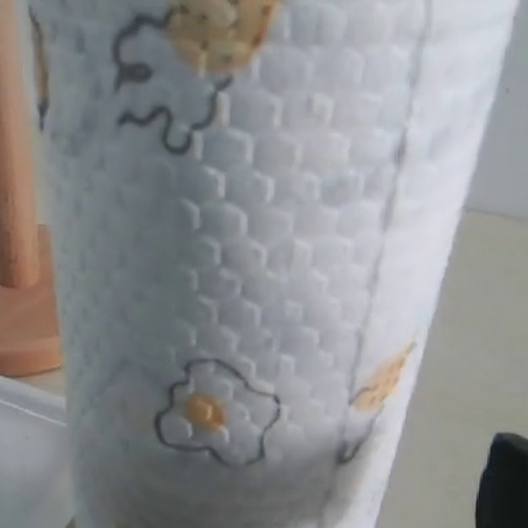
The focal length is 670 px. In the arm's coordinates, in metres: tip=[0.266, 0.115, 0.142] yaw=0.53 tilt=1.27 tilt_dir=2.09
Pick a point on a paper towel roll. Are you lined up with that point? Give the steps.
Paper towel roll: at (259, 162)
Where the gripper would land if lowered vertically: (215, 503)
Error right in the picture: about 0.003 m
Error up in the picture: about 0.007 m
Picture right, in the arm's axes = (cos(yaw), sin(yaw)) = (cos(0.53), sin(0.53)) = (0.863, 0.506)
Picture up, in the arm's axes = (-sin(yaw), cos(yaw)) = (-0.506, 0.863)
Move = error right * picture right + error up * picture up = 0.003 * (0.863, 0.506) + 0.007 * (-0.506, 0.863) = (-0.001, 0.008) m
Target = tip + move = (0.266, 0.115) + (-0.001, 0.008) = (0.265, 0.123) m
Length of the move = sqrt((-0.001)^2 + 0.008^2) = 0.008 m
Lined up (within 0.02 m)? 0.008 < 0.02, so yes
